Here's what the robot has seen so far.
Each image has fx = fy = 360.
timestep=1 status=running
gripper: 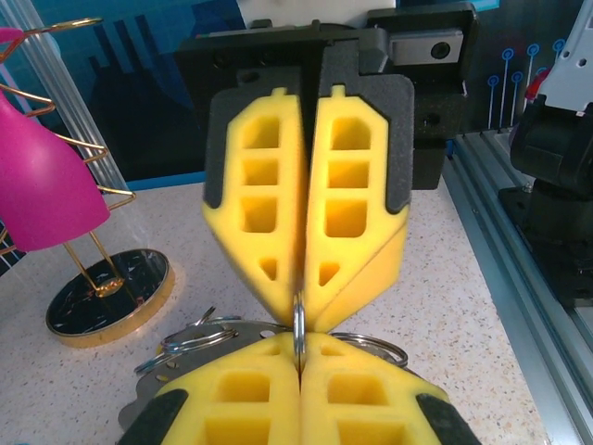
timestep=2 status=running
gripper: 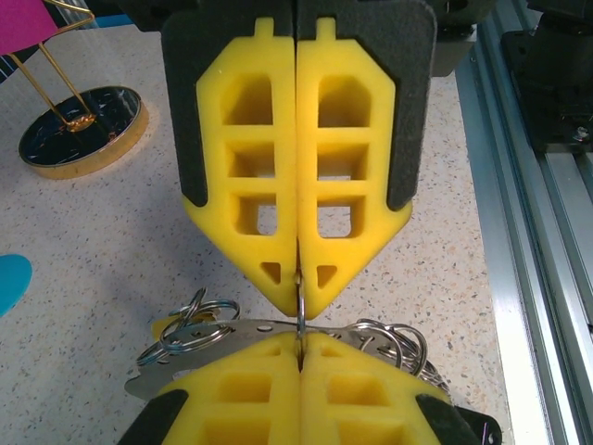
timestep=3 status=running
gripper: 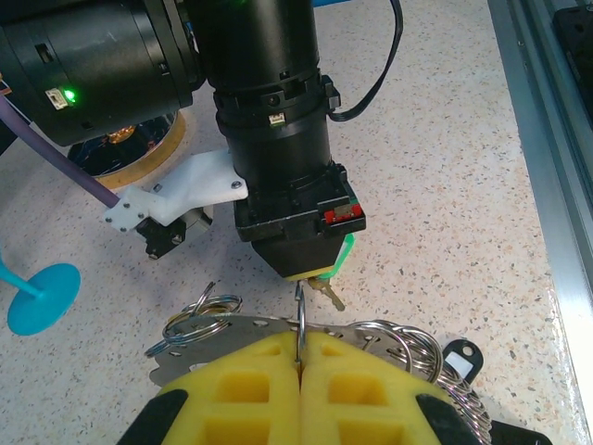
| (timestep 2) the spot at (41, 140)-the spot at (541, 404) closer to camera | the spot at (541, 404) |
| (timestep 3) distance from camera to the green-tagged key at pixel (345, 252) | 9.9 inches |
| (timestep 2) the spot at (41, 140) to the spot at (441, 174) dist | 17.9 inches |
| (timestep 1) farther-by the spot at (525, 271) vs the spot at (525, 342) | 2.4 inches |
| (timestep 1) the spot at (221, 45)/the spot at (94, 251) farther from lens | the spot at (94, 251) |
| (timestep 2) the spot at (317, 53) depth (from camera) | 2.7 inches |
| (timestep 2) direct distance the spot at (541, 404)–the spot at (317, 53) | 9.7 inches |
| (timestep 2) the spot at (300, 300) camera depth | 3.3 inches |
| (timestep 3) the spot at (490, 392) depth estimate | 8.1 inches |
